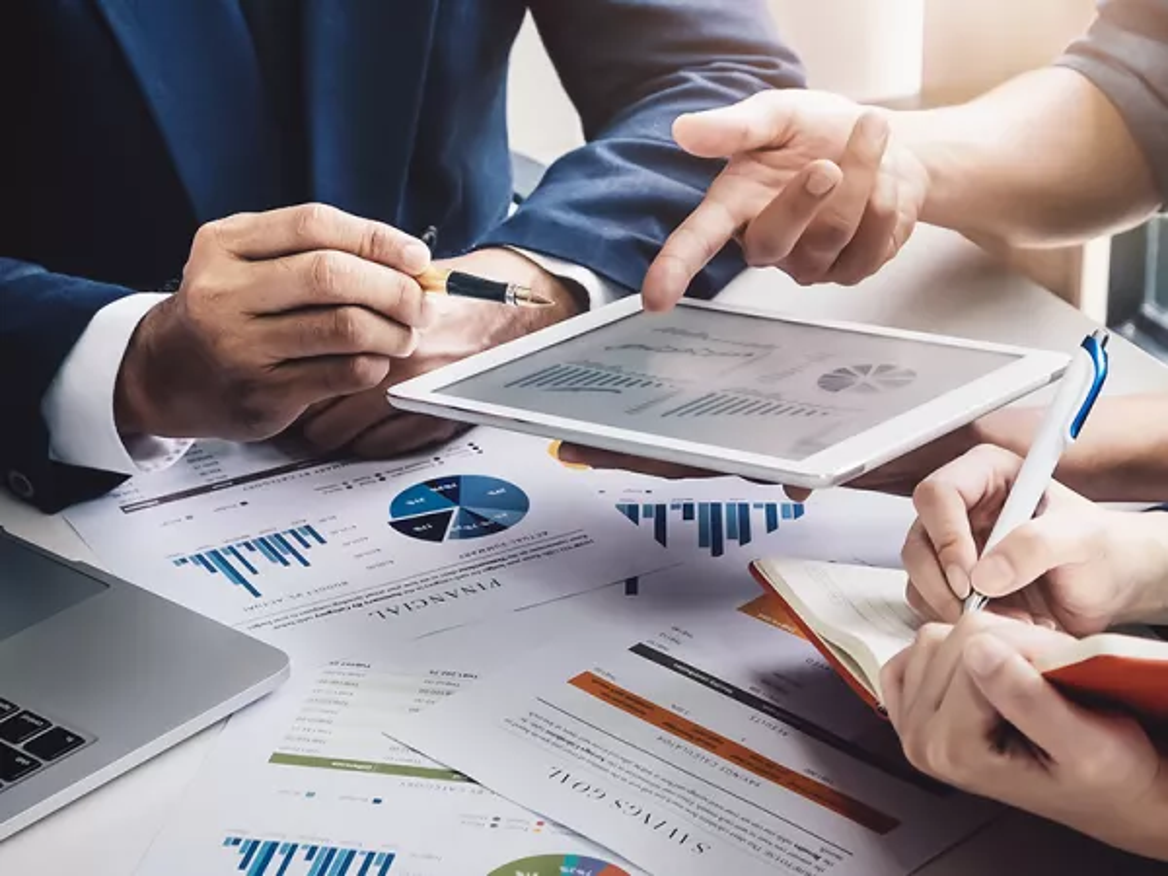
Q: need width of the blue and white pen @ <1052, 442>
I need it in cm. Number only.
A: 1.1
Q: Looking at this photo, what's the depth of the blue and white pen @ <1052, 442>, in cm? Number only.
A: 76.6
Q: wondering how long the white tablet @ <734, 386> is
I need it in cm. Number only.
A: 25.4
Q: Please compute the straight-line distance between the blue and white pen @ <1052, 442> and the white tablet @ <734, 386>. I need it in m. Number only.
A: 0.138
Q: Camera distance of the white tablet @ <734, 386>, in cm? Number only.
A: 85.1
